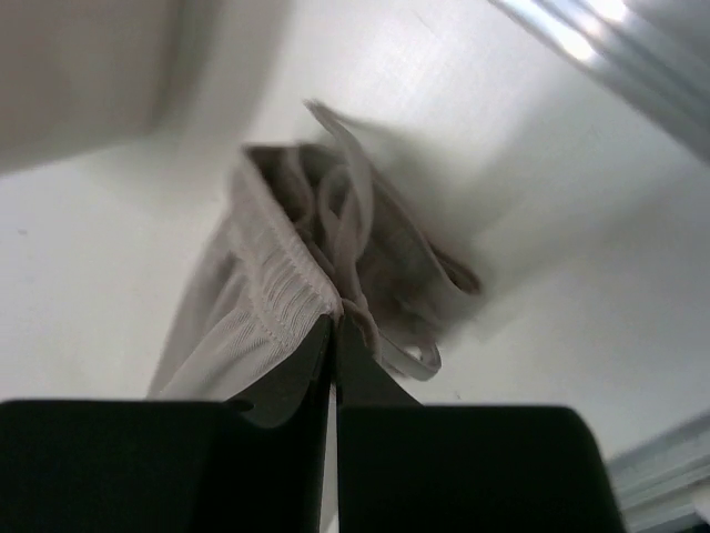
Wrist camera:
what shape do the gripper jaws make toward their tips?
They taper to a narrow point where they meet.
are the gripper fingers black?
Yes, the gripper fingers are black.
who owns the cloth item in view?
Can't tell who owns it from a photo.
Which is further into the scene, pixel (x=335, y=130) or the elastic waistband @ (x=277, y=267)?
Pixel (x=335, y=130)
